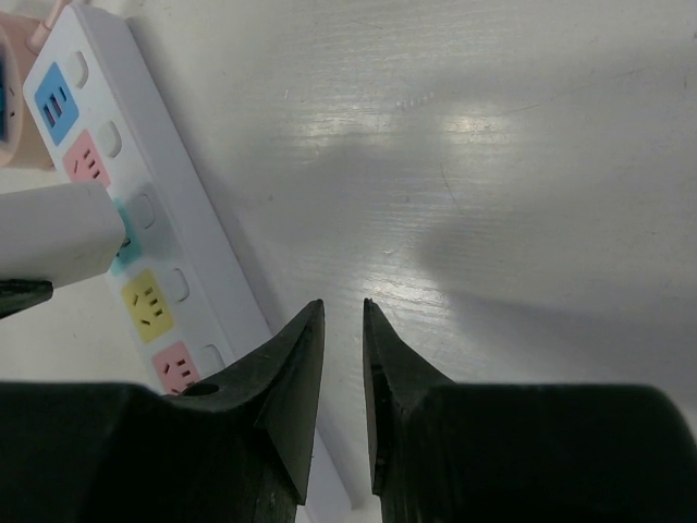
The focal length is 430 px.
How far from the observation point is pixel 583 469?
1.18 inches

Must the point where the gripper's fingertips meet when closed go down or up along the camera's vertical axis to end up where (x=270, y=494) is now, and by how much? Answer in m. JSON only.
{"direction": "down", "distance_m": 0.027}

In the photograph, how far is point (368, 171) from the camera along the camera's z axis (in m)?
0.18

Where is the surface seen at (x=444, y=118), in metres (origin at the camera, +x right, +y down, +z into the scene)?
(0.033, -0.054, 0.163)

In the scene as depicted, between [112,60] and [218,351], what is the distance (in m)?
0.16

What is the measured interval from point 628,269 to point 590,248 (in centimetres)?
1.3

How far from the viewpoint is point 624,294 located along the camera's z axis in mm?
143

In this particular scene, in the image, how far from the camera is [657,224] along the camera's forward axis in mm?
136

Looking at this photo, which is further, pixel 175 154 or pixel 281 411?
pixel 175 154

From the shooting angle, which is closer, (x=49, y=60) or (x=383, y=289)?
(x=383, y=289)

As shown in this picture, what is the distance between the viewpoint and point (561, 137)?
144mm

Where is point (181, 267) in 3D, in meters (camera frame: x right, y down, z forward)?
(-0.086, 0.004, 0.208)

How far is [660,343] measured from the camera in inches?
5.54

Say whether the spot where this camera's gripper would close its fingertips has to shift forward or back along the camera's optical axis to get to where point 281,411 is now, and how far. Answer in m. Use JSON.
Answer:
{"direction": "back", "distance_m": 0.062}

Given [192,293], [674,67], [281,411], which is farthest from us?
[192,293]

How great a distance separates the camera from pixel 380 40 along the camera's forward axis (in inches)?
6.67

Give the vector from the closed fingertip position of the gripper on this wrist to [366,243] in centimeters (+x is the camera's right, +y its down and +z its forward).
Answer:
(0.9, -2.5, 4.0)

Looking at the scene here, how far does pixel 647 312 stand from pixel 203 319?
184 millimetres

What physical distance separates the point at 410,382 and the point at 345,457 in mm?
159

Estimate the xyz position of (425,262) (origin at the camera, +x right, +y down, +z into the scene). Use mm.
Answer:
(28, 1, 177)

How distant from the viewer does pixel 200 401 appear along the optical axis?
65 millimetres

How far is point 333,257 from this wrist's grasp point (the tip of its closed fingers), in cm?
5.3

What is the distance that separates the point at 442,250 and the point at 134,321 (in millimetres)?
175

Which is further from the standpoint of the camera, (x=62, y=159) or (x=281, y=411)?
(x=62, y=159)

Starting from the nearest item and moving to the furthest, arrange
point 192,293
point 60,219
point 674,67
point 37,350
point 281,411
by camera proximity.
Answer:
point 281,411 < point 674,67 < point 60,219 < point 192,293 < point 37,350

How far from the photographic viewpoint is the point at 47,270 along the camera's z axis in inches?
7.08

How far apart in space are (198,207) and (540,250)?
0.16m
